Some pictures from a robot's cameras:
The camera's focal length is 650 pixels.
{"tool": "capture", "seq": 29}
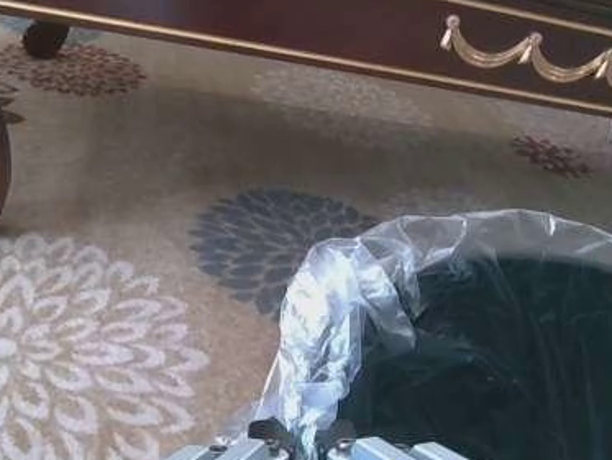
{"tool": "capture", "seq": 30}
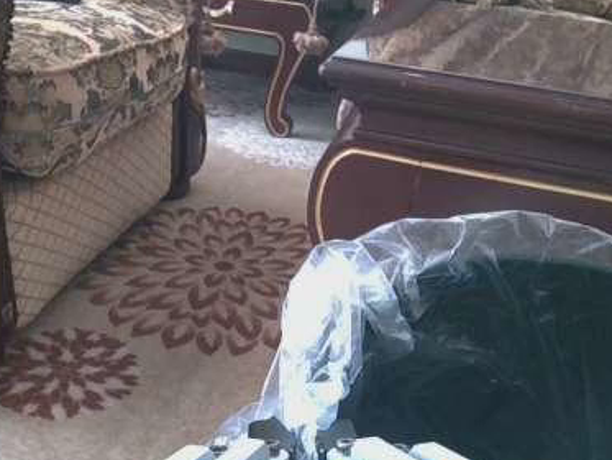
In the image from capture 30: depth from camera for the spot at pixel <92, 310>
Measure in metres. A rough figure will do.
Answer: About 1.10 meters.
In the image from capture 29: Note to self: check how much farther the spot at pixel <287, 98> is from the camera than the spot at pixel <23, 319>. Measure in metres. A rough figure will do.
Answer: About 0.79 meters.
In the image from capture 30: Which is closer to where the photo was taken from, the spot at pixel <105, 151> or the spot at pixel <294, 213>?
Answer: The spot at pixel <105, 151>.
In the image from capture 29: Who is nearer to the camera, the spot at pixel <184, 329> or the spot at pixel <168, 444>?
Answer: The spot at pixel <168, 444>.
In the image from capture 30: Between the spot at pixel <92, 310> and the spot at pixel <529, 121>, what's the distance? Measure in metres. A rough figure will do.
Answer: About 0.77 meters.
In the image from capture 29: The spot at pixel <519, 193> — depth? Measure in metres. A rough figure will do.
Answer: About 1.39 meters.
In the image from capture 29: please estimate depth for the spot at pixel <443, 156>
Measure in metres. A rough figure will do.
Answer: About 1.45 meters.
